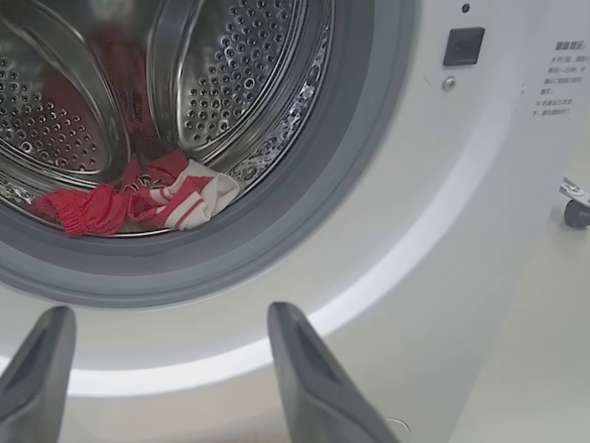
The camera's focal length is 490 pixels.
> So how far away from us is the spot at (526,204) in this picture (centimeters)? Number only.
37.7
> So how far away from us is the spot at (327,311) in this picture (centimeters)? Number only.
39.0
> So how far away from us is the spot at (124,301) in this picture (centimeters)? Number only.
33.5
